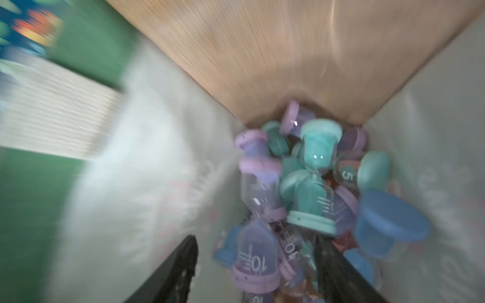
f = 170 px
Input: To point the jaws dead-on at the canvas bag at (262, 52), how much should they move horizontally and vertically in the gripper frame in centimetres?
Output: right 0.5 / up 9.1
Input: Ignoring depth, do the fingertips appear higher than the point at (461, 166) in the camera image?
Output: no
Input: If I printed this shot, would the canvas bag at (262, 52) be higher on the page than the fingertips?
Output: yes
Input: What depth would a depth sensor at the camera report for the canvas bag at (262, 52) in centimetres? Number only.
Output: 11.6
